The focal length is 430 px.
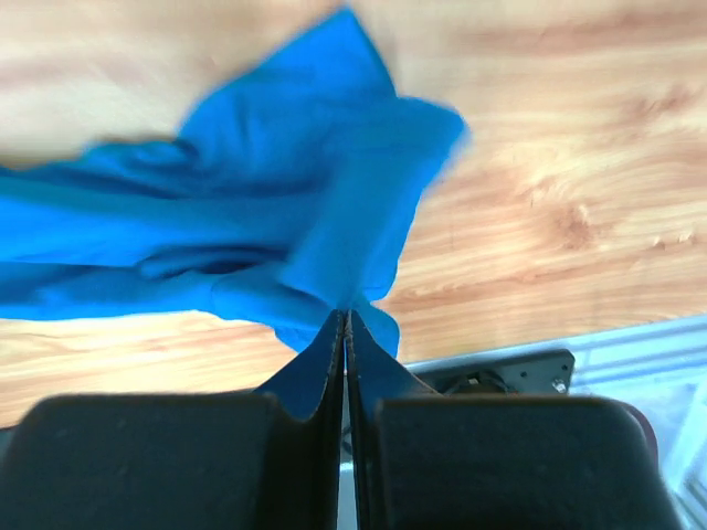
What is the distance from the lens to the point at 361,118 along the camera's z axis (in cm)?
26.9

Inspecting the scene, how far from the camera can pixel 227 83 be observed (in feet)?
0.870

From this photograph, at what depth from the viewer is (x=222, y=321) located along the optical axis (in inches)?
13.78

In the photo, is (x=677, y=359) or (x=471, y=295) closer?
(x=471, y=295)

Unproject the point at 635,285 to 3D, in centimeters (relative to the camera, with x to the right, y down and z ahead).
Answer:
(25.3, 2.0, 37.3)

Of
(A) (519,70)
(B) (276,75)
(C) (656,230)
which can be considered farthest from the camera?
(C) (656,230)

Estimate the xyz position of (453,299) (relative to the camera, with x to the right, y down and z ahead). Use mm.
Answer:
(88, 31, 360)

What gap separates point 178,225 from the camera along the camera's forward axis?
279mm

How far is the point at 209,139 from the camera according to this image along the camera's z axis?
0.273m

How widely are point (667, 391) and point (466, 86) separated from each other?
1.246 feet

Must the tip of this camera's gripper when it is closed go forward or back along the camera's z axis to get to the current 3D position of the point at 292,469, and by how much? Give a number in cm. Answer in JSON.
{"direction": "back", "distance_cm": 10.4}

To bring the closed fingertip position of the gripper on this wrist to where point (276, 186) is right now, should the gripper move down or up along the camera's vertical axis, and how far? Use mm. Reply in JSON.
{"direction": "up", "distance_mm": 72}

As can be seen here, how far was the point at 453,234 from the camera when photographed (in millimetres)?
333

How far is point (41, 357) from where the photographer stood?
349mm

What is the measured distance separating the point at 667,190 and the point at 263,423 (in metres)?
0.402

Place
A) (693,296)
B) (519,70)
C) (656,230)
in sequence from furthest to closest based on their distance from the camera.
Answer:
1. (693,296)
2. (656,230)
3. (519,70)

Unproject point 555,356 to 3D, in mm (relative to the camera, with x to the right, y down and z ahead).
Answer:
(195, 88, 400)

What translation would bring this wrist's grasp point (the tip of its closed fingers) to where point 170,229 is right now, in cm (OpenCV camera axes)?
(-11.5, -4.2, 12.9)

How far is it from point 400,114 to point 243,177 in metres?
0.109

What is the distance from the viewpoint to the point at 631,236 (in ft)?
1.146

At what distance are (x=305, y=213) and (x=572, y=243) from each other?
0.221 meters

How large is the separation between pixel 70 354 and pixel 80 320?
0.038 m

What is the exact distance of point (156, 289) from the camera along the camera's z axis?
0.301m

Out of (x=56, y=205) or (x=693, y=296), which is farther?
(x=693, y=296)

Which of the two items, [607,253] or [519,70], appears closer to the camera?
[519,70]

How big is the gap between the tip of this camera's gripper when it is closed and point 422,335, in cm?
23.9

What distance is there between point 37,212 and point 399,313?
0.268 m
